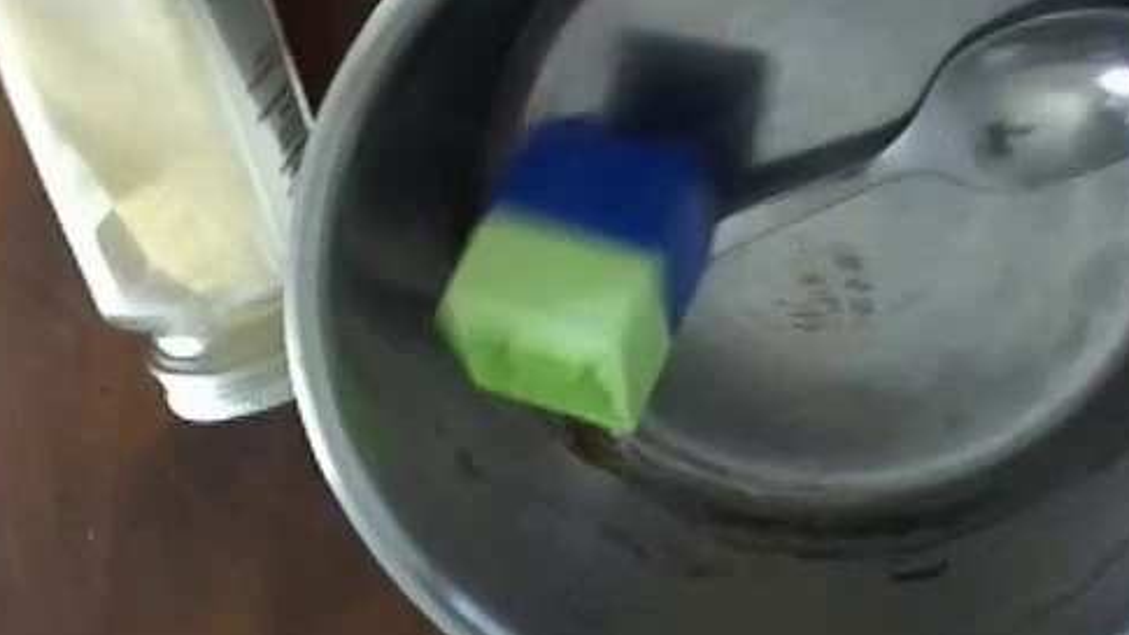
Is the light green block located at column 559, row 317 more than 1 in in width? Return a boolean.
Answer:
True
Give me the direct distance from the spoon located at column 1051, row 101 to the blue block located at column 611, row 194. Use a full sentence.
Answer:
The vector from the spoon to the blue block located at column 611, row 194 has a length of 2.7 in.
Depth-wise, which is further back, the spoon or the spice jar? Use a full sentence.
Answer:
Given the spoon and the spice jar, the farther one from the lens is the spice jar.
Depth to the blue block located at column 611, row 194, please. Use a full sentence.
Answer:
The range from the camera to the blue block located at column 611, row 194 is 11.4 in.
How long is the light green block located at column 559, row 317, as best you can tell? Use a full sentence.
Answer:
In real life, the light green block located at column 559, row 317 is about 2.2 in long.
